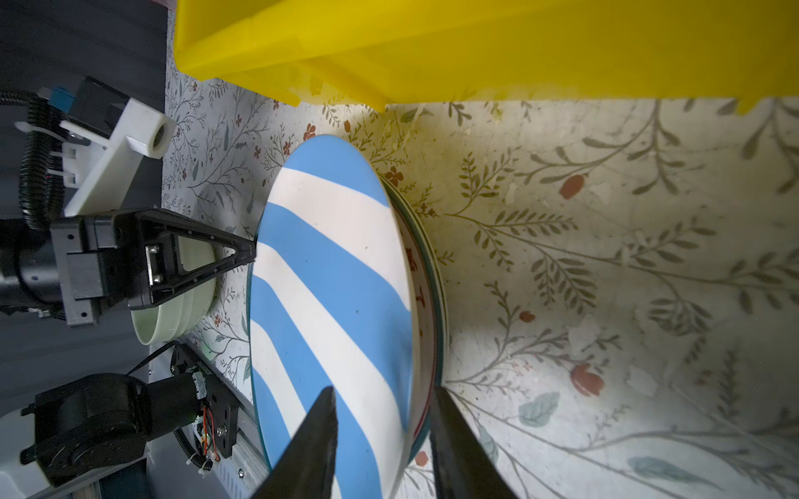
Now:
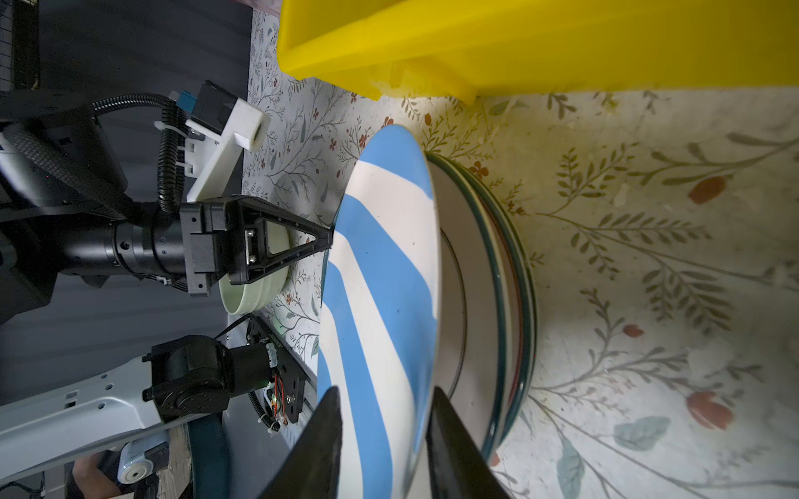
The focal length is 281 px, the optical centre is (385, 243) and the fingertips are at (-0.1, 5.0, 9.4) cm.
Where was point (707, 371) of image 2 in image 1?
[582, 346]
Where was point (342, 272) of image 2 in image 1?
[274, 285]
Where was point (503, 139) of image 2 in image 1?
[414, 145]
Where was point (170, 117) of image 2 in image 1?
[40, 118]
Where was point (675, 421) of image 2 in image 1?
[563, 394]
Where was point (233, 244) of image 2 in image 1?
[131, 263]
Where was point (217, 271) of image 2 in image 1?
[107, 295]
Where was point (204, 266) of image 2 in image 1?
[89, 291]
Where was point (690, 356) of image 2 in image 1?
[569, 334]
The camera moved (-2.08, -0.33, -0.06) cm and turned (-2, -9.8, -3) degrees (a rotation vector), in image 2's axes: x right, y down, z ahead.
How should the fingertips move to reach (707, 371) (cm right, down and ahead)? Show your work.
In image 1: (582, 346)
Lens distortion: small
Without the rotation = (582, 346) rotated by (2, 9.8, 3) degrees = (654, 362)
Parallax in x = 654 − 707 = -53 px
Pixels from centre = 654 − 385 = 269 px
Depth = (focal length × move right − pixels from centre × move ahead) / parallax = (281 × (-2.08) − 269 × (-0.06)) / (-53) = (-584.48 − (-16.14)) / (-53) = -568.34 / (-53) = 10.7 cm
Right of the camera ≈ 12.3 cm
Down from the camera ≈ 4.6 cm
From the fingertips = (right, down, depth) − fingertips = (12.3, 4.6, 10.7) − (-0.1, 5.0, 9.4) = (12.4, -0.4, 1.3) cm
Between the fingers? no
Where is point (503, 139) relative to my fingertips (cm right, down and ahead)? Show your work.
In image 1: (414, 145)
Lens distortion: small
Without the rotation = (414, 145) rotated by (2, 9.8, 3) degrees = (470, 133)
Parallax in x = 470 − 503 = -33 px
Pixels from centre = 470 − 385 = 85 px
Depth = (focal length × move right − pixels from centre × move ahead) / parallax = (281 × (-2.08) − 85 × (-0.06)) / (-33) = (-584.48 − (-5.1)) / (-33) = -579.38 / (-33) = 17.6 cm
Right of the camera ≈ 7.4 cm
Down from the camera ≈ -6.1 cm
From the fingertips = (right, down, depth) − fingertips = (7.4, -6.1, 17.6) − (-0.1, 5.0, 9.4) = (7.5, -11.1, 8.2) cm
Between the fingers? no
